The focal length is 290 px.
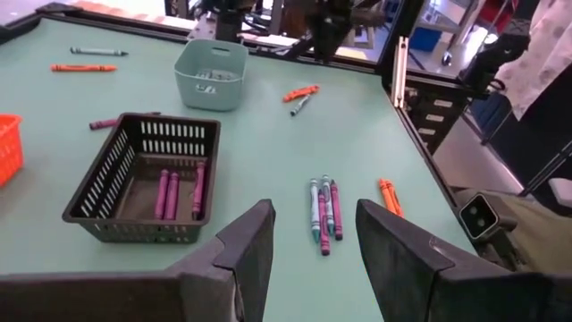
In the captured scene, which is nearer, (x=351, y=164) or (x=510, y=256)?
(x=510, y=256)

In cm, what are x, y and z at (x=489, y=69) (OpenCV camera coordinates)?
(46.8, -22.1, 66.7)

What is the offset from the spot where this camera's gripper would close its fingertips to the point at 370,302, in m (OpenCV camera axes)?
(0.068, 0.114, 0.166)

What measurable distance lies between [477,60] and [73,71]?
0.827 metres

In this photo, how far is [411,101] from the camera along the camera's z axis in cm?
70.8

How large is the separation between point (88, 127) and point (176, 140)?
13.6cm

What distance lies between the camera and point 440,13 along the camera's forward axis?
3278 mm

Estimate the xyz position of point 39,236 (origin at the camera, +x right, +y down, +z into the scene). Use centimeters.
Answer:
(-22.8, 6.6, 26.3)

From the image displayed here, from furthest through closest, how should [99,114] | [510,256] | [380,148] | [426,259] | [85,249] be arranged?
[380,148] → [99,114] → [510,256] → [85,249] → [426,259]

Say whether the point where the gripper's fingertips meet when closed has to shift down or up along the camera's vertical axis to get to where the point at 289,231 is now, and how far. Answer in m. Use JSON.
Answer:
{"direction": "down", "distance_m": 0.056}

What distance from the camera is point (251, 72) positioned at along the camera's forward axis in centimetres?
58.9

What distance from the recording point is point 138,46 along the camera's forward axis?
58.1cm

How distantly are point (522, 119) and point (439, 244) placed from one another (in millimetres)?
2511

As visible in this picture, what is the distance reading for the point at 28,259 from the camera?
24.5cm

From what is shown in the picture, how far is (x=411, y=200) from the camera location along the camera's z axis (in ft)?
1.297

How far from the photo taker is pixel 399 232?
3.03 inches

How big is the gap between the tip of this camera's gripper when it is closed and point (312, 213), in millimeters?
239

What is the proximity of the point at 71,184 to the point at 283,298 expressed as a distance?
0.257m

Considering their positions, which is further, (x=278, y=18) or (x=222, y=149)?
(x=278, y=18)

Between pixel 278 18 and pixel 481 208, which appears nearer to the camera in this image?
pixel 481 208

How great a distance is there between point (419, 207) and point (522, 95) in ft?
7.159

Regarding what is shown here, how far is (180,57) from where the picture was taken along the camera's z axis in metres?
0.461

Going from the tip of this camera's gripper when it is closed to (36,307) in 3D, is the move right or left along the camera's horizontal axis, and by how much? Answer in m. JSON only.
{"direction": "left", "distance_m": 0.042}

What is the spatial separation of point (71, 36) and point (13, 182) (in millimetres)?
397

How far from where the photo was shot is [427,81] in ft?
2.231

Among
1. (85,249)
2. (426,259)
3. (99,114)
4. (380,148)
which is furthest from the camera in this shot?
(380,148)

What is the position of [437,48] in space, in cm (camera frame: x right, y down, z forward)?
(177.6, -137.5, 342.3)
